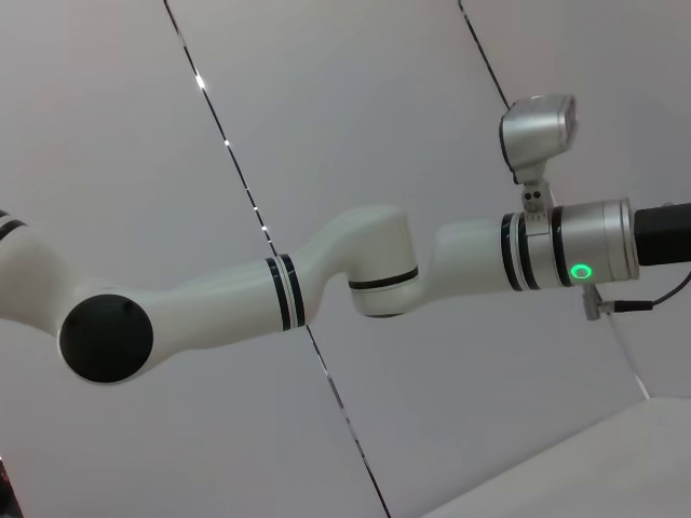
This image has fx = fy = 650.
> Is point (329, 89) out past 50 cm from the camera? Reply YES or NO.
YES
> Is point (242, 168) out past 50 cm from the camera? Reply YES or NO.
YES
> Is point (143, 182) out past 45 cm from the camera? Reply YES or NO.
YES
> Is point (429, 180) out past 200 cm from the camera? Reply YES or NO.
NO
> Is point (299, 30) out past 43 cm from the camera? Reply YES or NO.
YES
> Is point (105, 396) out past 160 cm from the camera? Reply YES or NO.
NO
